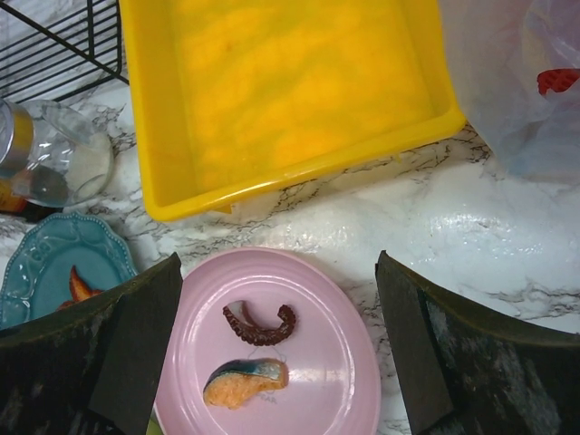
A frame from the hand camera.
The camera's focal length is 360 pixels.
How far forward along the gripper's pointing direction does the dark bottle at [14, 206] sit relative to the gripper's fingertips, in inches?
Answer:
About 6.4 inches.
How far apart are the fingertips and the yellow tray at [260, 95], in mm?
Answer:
About 227 millimeters.
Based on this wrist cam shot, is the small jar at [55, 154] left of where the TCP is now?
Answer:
Yep.
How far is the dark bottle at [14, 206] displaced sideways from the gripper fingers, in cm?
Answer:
Left 27.6 centimeters.
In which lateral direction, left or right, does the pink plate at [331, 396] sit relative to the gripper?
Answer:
Right.
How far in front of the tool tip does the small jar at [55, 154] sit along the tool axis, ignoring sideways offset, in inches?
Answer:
About 6.7 inches.
